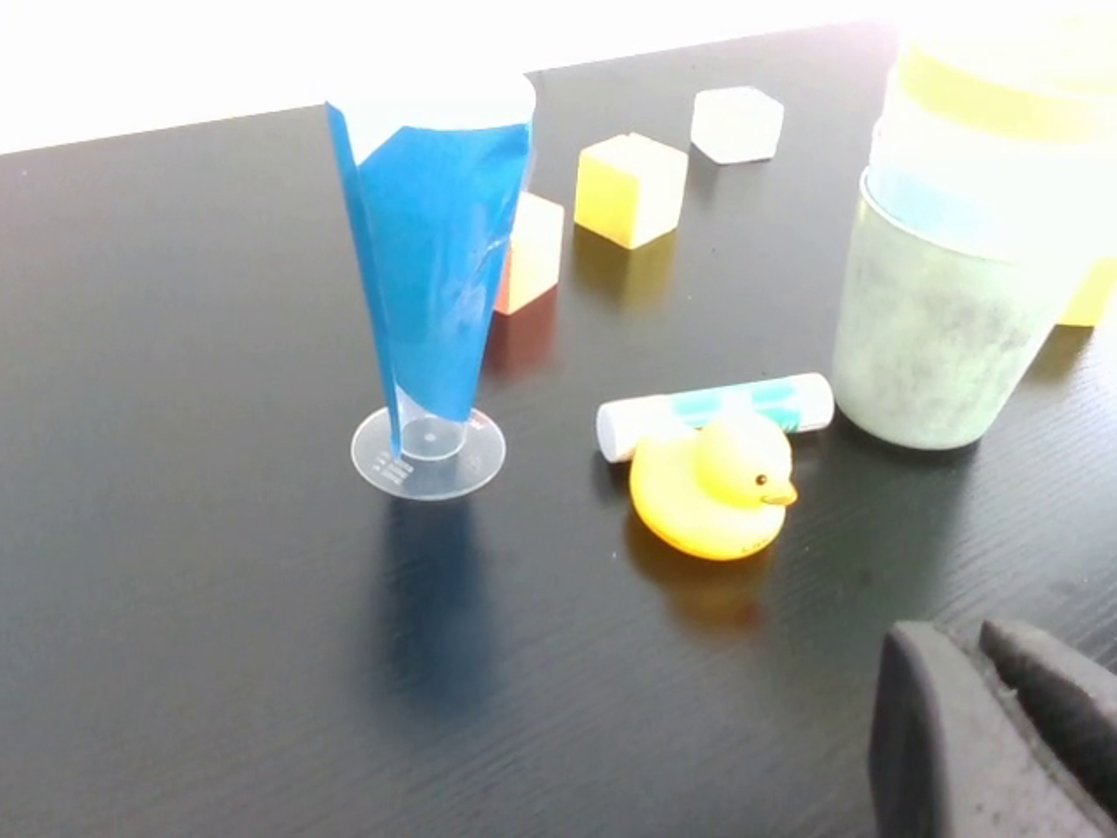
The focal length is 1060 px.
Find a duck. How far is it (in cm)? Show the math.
Pixel: (711, 489)
Edge pixels: (633, 498), (788, 478)
Size in pixels = sqrt((788 - 633)**2 + (498 - 478)**2) = 156 px
Physical size ~ 4.8 cm
Depth = focal length * physical size / size in pixels = 1060 * 4.8 / 156 = 32.6 cm
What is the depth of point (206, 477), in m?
0.333
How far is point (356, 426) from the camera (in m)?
0.360
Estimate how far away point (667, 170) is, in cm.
47.5
